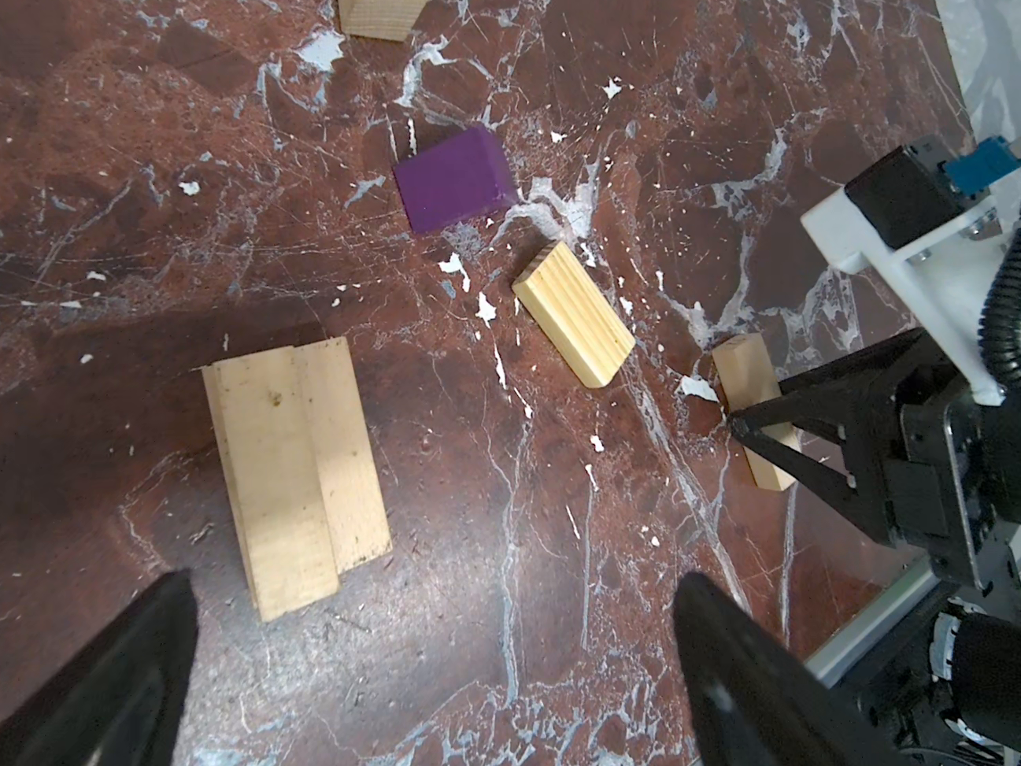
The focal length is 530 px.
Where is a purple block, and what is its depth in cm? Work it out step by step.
Location: (456, 183)
Edge pixels: (441, 143), (467, 218)
Size in pixels = √((467 - 441)² + (218 - 143)²) = 79 px
Actual size ≈ 3.1 cm
Depth = focal length × actual size / size in pixels = 530 × 3.1 / 79 = 20.8 cm
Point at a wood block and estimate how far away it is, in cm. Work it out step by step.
Location: (561, 297)
Edge pixels: (533, 260), (616, 370)
Size in pixels = √((616 - 533)² + (370 - 260)²) = 138 px
Actual size ≈ 6.2 cm
Depth = focal length × actual size / size in pixels = 530 × 6.2 / 138 = 23.8 cm
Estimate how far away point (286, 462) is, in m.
0.168
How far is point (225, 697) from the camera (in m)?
0.178
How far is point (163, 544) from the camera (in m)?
0.177
